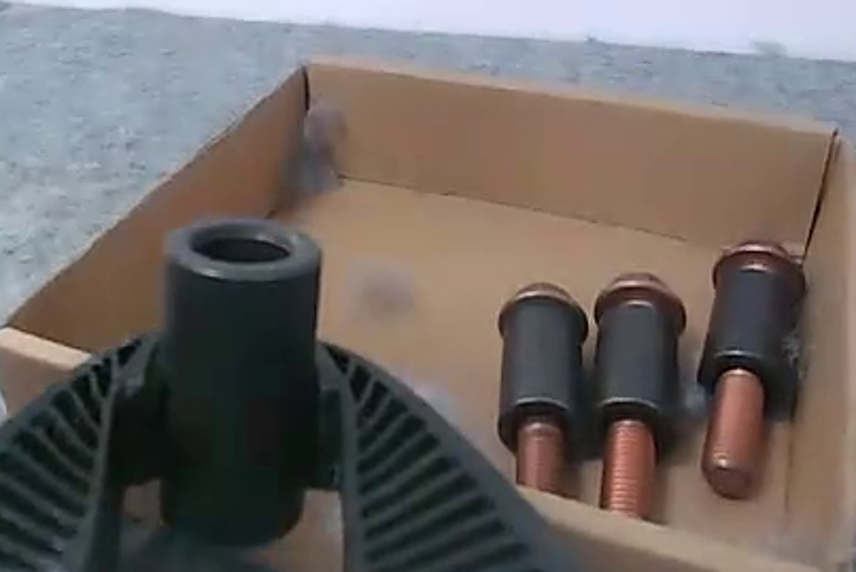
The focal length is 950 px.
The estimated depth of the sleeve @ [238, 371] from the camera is 10.8 cm.
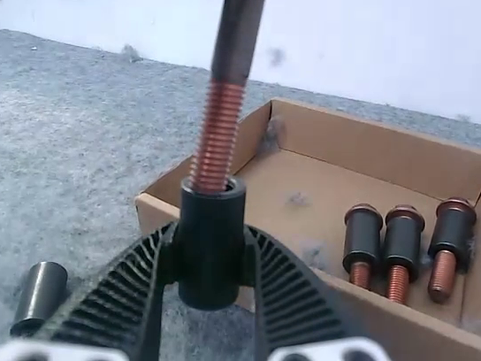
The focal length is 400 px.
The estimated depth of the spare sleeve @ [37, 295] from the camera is 17.9 cm.
